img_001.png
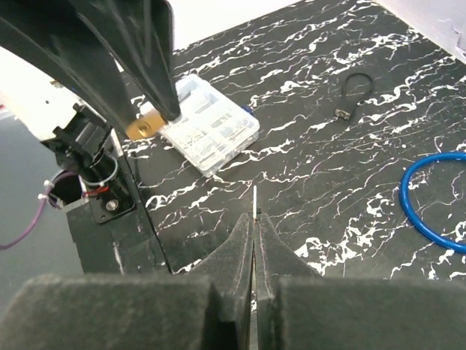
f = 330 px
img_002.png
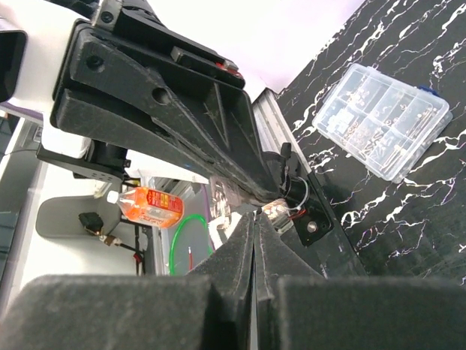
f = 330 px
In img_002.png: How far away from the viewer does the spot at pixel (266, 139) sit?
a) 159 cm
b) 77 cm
b
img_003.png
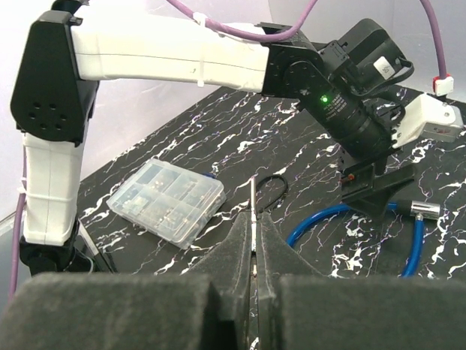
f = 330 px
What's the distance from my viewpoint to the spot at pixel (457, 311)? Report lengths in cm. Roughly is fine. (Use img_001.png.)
3 cm.
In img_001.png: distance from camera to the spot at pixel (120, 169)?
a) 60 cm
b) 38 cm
a
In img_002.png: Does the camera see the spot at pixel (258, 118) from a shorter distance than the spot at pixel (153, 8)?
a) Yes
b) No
b
